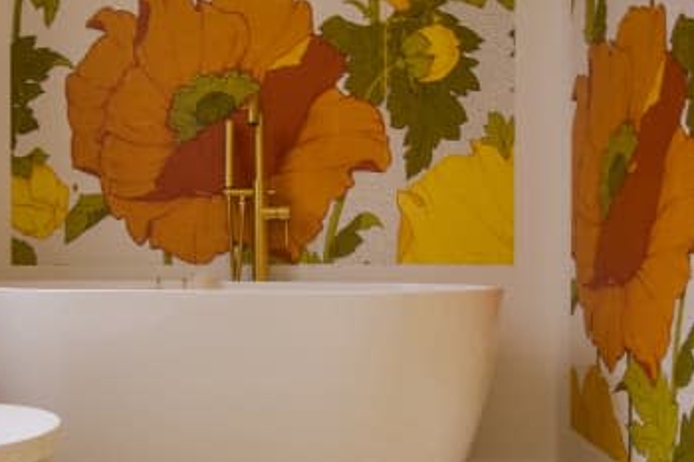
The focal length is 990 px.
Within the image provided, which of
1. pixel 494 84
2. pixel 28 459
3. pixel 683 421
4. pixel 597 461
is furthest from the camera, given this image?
pixel 494 84

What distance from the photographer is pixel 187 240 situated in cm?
270

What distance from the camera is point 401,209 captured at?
8.95 feet

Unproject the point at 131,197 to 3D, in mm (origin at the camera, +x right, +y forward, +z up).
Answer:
(-597, 2701, 93)

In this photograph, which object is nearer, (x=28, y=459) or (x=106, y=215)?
(x=28, y=459)

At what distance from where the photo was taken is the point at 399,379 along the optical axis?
1928 mm

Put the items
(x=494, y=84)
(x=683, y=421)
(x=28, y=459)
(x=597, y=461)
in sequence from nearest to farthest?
(x=28, y=459), (x=683, y=421), (x=597, y=461), (x=494, y=84)

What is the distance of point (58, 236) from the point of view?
8.81 feet

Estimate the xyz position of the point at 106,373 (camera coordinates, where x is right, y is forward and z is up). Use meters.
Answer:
(-0.47, 1.89, -0.28)

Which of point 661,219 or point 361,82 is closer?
point 661,219

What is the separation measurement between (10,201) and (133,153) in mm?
371

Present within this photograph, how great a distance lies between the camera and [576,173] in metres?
2.64

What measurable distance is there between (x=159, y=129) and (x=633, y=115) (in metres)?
1.24

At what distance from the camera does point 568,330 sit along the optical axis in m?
2.69

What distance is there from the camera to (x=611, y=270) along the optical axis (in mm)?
2286

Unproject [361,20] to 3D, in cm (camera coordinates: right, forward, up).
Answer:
(4, 275, 57)

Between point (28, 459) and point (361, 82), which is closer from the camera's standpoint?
point (28, 459)

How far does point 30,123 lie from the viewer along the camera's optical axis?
2701 millimetres

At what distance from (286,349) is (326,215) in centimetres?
87

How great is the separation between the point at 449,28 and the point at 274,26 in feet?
1.56

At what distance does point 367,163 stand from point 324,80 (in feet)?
0.84

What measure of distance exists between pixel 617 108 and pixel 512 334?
0.75m

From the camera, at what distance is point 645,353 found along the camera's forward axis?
2038mm
